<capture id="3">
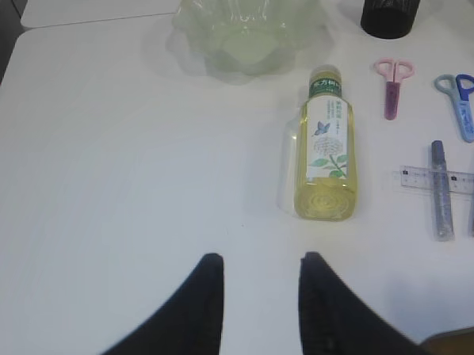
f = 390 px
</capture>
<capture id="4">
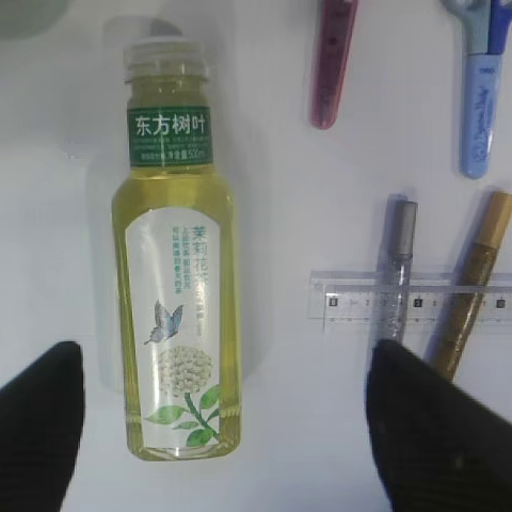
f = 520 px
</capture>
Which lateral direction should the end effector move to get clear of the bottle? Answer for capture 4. right
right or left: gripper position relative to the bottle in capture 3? left
